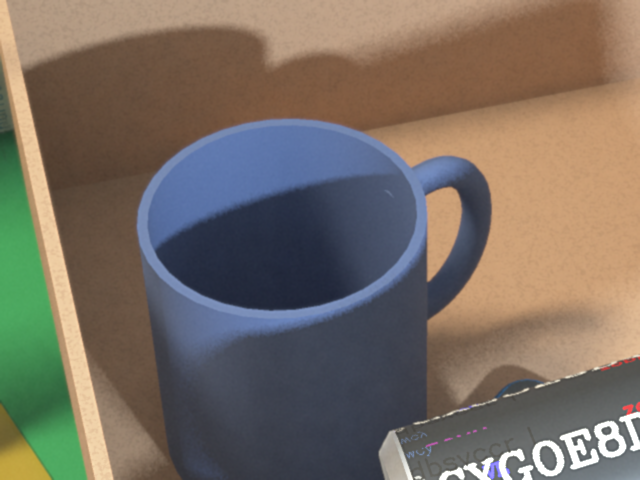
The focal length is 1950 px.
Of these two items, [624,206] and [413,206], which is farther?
[624,206]

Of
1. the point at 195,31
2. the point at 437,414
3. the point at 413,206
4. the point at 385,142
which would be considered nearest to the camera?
the point at 413,206

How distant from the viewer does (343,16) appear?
692 millimetres

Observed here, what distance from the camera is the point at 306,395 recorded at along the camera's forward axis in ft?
1.825

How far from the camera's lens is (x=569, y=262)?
67.7 centimetres

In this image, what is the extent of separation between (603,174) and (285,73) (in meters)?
0.121

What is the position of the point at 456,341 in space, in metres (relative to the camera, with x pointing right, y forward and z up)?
(0.046, 0.652, -0.034)

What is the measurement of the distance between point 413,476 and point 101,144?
27.9 cm

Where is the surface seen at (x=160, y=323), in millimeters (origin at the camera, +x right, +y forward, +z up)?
(-46, 565, -24)

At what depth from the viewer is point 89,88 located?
26.99 inches

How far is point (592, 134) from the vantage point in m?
0.725

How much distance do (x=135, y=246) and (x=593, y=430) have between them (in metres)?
0.268

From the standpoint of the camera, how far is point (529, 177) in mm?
710

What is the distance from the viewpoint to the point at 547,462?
1.501 feet

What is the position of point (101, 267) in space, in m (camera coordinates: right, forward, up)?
(-0.077, 0.684, -0.010)

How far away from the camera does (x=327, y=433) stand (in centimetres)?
56.9

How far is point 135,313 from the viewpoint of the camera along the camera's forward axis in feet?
2.189

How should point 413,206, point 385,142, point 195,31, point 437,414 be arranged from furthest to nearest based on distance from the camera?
point 385,142
point 195,31
point 437,414
point 413,206

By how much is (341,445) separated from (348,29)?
0.182 metres

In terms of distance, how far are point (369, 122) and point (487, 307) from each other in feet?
0.333

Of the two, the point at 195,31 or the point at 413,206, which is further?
the point at 195,31

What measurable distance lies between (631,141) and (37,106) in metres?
0.218
